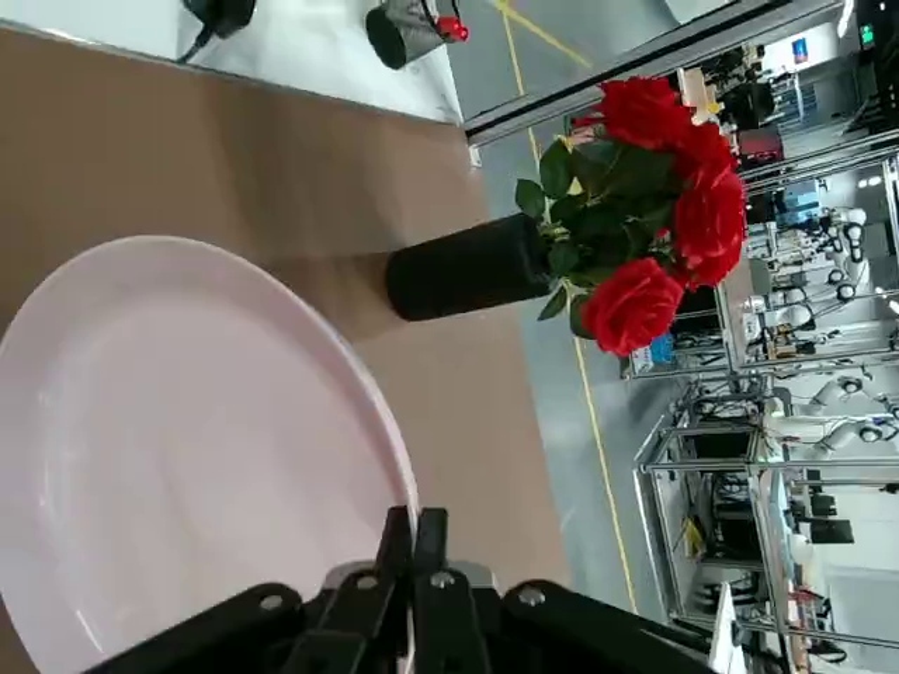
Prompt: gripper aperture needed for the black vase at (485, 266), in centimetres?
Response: 8.9

